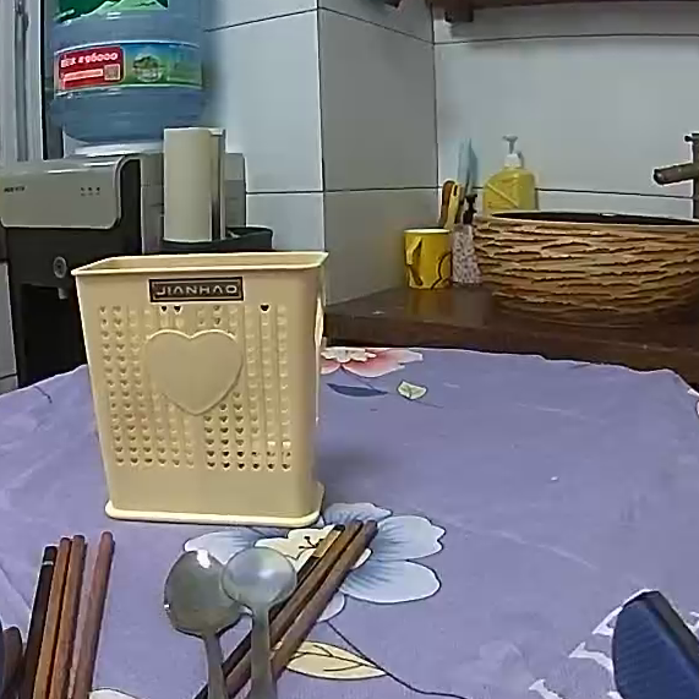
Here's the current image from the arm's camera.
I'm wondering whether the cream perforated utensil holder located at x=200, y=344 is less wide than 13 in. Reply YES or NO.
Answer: YES
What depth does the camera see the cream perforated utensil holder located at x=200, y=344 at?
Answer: 16.4 in
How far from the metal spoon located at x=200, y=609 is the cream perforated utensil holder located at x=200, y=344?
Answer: 5.8 in
